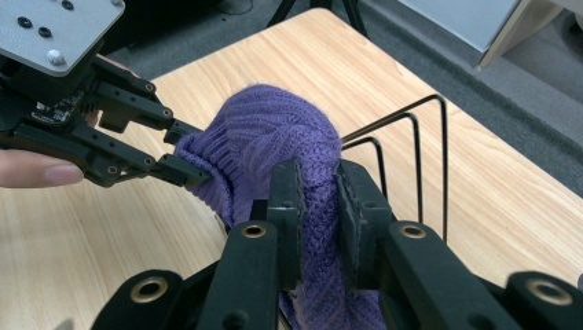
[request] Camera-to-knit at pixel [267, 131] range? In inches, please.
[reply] 5.5 in
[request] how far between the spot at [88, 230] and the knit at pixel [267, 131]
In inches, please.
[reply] 11.8 in
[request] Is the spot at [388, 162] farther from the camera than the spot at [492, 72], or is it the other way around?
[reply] the spot at [492, 72]
